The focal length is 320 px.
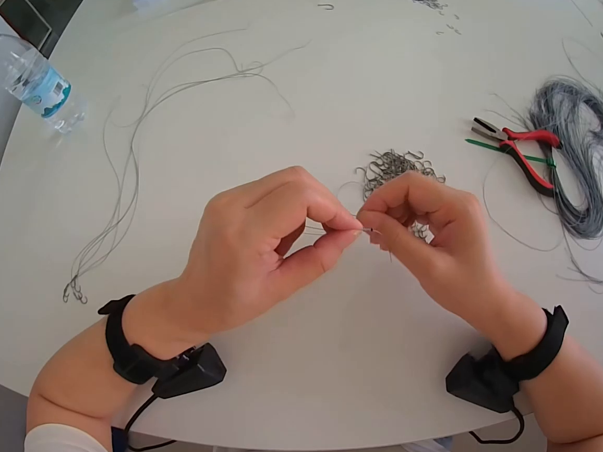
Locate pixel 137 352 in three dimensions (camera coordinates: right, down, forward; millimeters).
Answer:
(-114, 87, 190)

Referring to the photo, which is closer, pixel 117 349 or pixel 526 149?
pixel 117 349

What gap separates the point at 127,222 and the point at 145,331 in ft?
0.541

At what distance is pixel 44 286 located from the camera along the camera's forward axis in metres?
0.299

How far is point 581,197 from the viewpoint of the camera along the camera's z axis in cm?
26.2

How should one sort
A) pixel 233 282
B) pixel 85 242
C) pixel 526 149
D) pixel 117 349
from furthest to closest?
pixel 85 242 → pixel 526 149 → pixel 117 349 → pixel 233 282

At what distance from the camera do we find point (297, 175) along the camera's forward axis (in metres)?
0.171

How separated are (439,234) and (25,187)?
0.537 meters

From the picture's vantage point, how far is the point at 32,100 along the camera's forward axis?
26.3 cm

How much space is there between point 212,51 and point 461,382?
0.451m

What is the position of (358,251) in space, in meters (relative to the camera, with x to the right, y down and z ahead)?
(0.053, 0.023, 0.293)

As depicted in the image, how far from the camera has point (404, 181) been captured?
0.194 metres

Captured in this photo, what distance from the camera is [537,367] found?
176 millimetres

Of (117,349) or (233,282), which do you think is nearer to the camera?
(233,282)

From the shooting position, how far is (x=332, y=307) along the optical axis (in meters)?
0.296

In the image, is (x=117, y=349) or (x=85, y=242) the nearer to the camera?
(x=117, y=349)

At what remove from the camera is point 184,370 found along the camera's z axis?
22.7 cm

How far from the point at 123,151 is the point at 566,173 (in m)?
0.524

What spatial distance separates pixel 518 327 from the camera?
179mm

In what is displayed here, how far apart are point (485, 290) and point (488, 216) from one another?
12.2 centimetres

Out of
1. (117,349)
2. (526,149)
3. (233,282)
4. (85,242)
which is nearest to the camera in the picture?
(233,282)

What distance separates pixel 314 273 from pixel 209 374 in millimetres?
130

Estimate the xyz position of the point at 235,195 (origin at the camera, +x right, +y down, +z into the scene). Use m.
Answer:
(-0.036, -0.017, 0.174)
